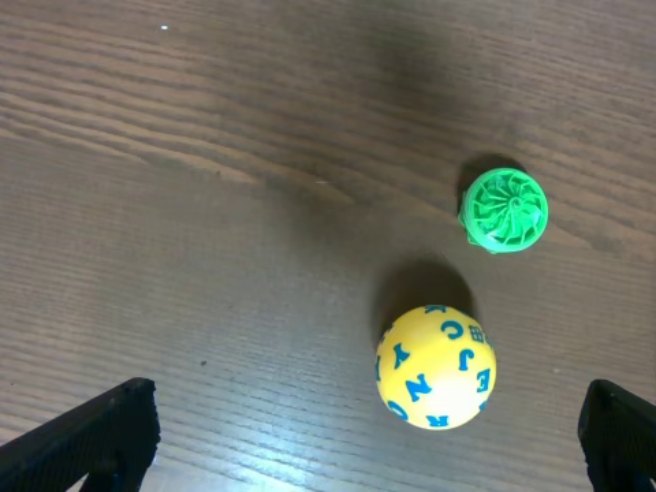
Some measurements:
Question: Relative to my gripper, is the yellow ball on the left or the right?
Answer: right

Question: Please say distance from gripper finger tip until the green disc toy. Roughly is fine.
Answer: 8 inches

Question: How far ahead along the tool axis is the yellow ball from the TCP? Roughly is fine.
Answer: 4 inches

